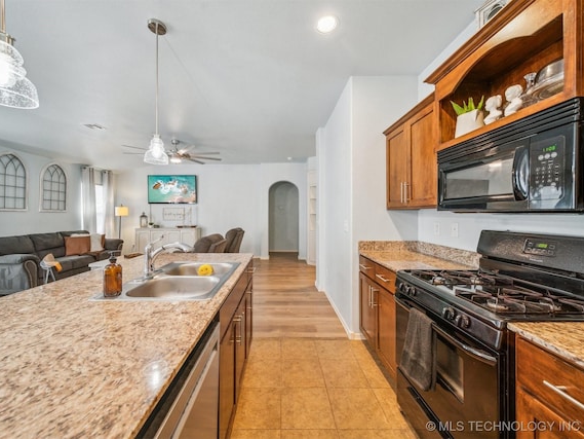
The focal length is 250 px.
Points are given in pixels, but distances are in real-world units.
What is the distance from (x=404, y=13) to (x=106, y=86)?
2948 mm

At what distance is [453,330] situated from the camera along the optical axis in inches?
45.1

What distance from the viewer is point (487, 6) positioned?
4.91 feet

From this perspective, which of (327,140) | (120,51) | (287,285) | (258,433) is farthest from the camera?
(287,285)

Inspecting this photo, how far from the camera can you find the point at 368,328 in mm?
2265

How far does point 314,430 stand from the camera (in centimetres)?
150

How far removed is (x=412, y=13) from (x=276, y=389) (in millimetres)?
2840

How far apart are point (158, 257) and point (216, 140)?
3.16 meters

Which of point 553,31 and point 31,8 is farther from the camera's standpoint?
point 31,8

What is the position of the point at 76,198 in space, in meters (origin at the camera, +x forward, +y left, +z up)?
(6.00, 5.28, 0.50)

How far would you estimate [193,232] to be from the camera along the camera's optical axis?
6625 mm

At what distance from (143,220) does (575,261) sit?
787 centimetres

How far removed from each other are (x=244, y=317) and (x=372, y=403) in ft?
3.43

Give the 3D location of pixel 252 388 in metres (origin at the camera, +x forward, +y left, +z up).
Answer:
(1.85, 0.29, -1.24)

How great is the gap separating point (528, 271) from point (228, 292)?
61.5 inches

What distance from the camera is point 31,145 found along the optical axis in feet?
14.7

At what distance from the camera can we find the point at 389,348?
6.06 feet

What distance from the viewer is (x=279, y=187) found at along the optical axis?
8.30 meters

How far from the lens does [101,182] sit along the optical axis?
21.4 feet

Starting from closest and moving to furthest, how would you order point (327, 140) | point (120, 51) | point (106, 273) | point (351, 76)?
1. point (106, 273)
2. point (120, 51)
3. point (351, 76)
4. point (327, 140)

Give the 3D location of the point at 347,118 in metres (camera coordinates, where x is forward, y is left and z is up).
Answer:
(2.72, -0.59, 1.08)

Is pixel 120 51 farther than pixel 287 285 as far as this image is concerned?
No

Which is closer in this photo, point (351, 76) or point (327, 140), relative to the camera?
point (351, 76)
